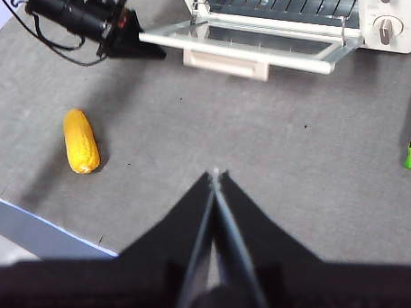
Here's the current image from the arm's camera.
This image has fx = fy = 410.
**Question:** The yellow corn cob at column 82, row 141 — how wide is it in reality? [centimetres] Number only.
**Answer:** 4.6

